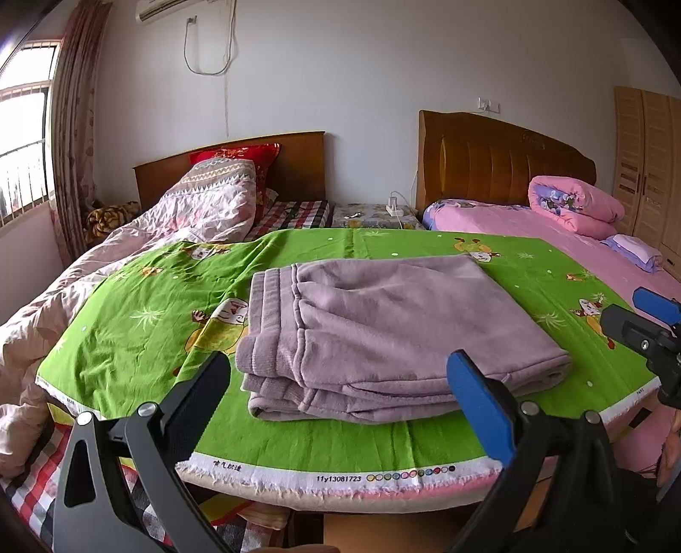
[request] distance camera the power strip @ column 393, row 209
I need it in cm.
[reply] approx. 149.1 cm
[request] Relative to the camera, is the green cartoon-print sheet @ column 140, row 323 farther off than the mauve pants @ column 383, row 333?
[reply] yes
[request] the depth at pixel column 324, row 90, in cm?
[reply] approx. 136.3 cm
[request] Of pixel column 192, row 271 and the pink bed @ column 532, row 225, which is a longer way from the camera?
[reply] the pink bed @ column 532, row 225
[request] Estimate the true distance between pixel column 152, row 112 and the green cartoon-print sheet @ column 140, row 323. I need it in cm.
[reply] approx. 197.8 cm
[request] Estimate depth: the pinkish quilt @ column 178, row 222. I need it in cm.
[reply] approx. 116.1 cm
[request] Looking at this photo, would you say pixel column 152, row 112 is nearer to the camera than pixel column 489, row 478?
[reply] no
